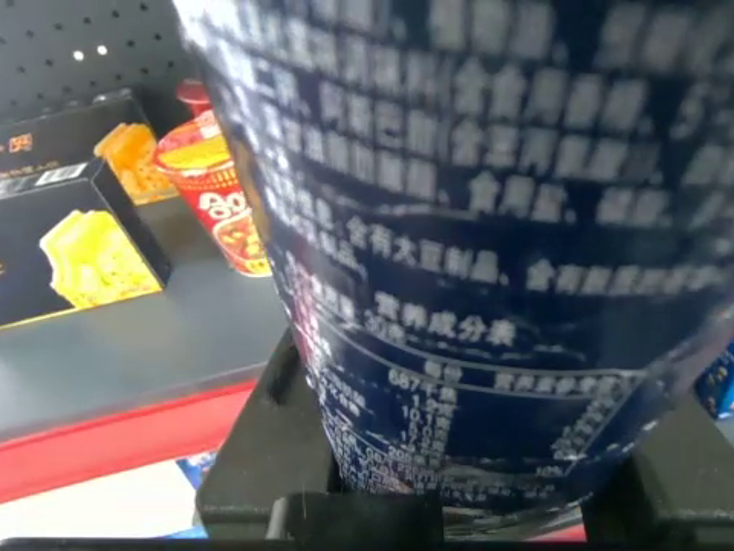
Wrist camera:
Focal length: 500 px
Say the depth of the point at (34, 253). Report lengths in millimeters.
Depth: 371 millimeters.
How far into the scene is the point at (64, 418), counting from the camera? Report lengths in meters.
Roughly 0.329 meters from the viewpoint.
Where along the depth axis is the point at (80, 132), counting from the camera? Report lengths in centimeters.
Roughly 46.0 centimeters.
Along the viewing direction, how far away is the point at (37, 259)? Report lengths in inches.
Estimated at 14.8 inches.
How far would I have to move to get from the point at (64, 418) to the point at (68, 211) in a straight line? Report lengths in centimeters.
13.5 centimeters or so.
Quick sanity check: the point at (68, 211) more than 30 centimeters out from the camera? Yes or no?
Yes
